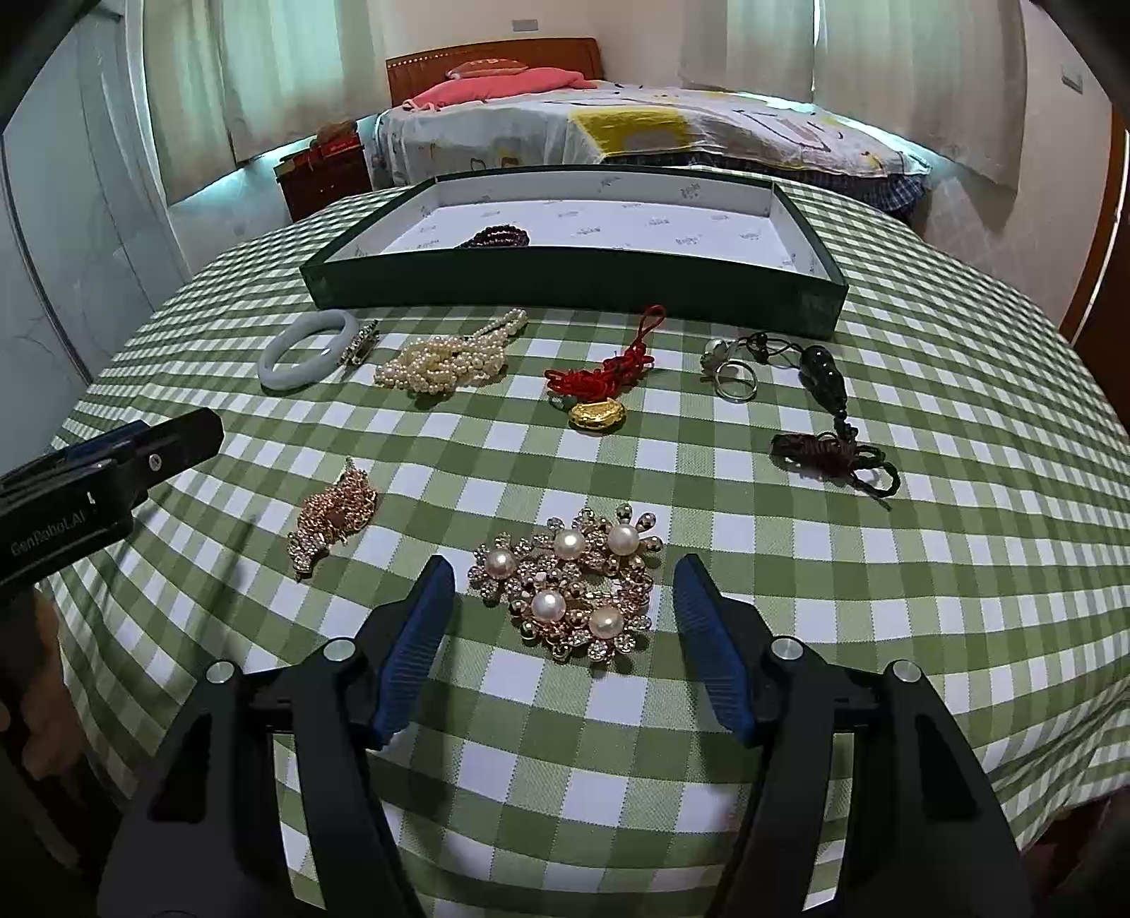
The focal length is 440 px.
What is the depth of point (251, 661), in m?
0.108
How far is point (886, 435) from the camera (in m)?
0.154
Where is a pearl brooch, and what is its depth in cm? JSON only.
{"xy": [437, 364], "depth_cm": 18.2}
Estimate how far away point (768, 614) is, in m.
0.114
